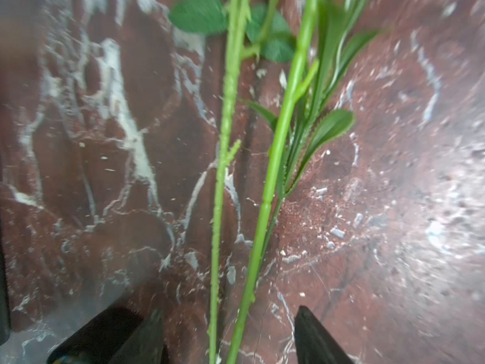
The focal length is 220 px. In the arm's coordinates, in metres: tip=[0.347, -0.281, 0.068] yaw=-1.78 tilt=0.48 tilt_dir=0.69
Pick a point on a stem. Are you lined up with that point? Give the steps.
Stem: pixel (235, 37)
Going straight down, the gripper lands at: (254, 270)
Error right in the image ≈ -0.011 m
Error up in the image ≈ 0.117 m
Image right, in the arm's axes = (cos(yaw), sin(yaw)) = (cos(-1.78), sin(-1.78)) = (-0.208, -0.978)
Image up, in the arm's axes = (-sin(yaw), cos(yaw)) = (0.978, -0.208)
Move = error right · image right + error up · image up = -0.011 · (-0.208, -0.978) + 0.117 · (0.978, -0.208) = (0.117, -0.014) m
Goal = tip + move = (0.347, -0.281) + (0.117, -0.014) = (0.464, -0.295) m
Length of the move = √(0.117² + (-0.014)²) = 0.118 m
Lined up (within 0.02 m)? 0.118 ≥ 0.02, so no
